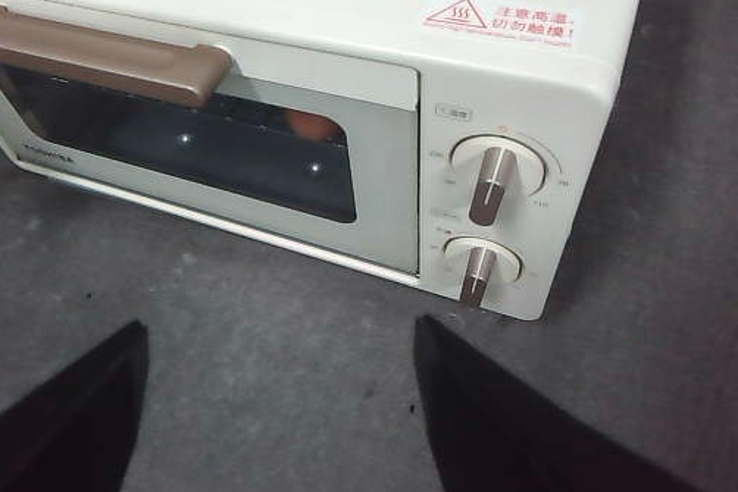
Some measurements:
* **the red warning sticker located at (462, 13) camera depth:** 242 mm
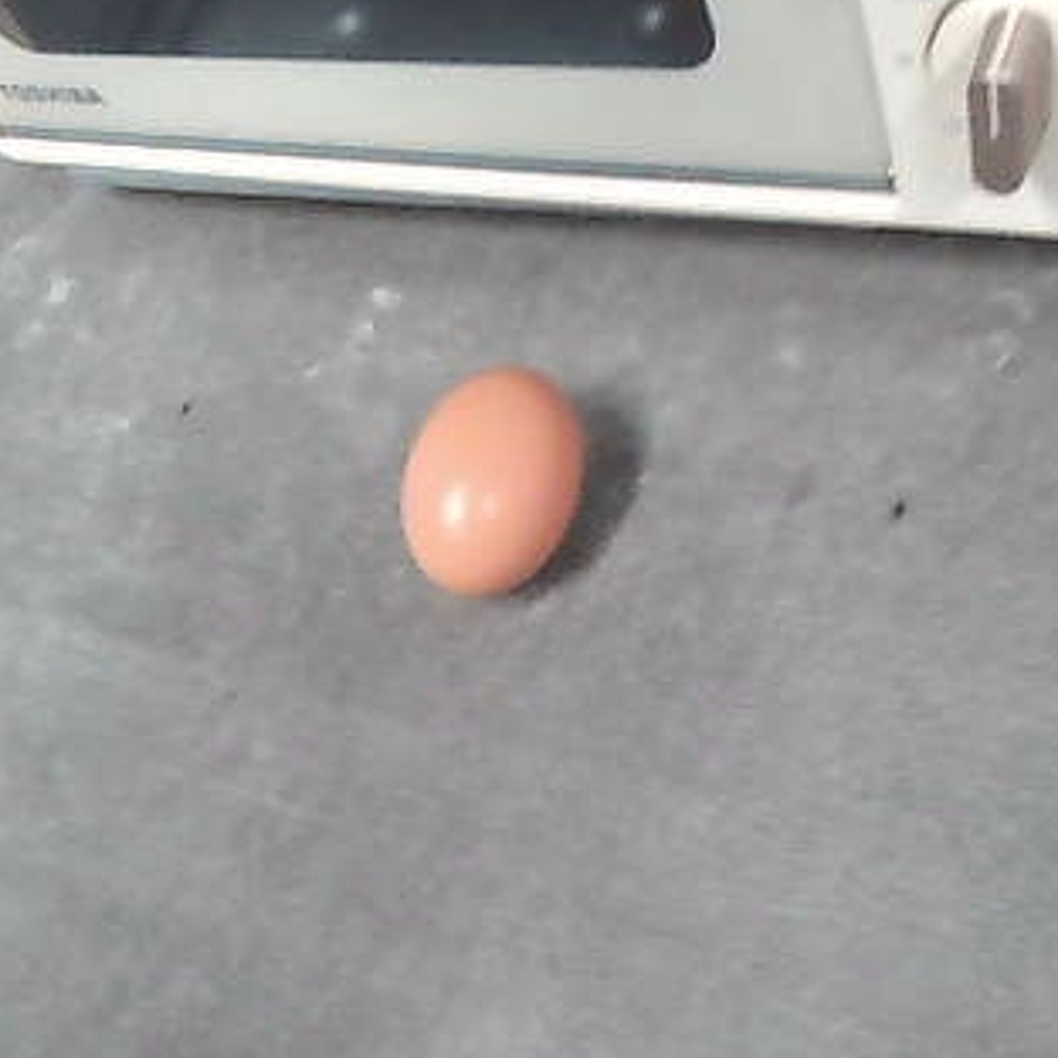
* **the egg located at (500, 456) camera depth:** 361 mm
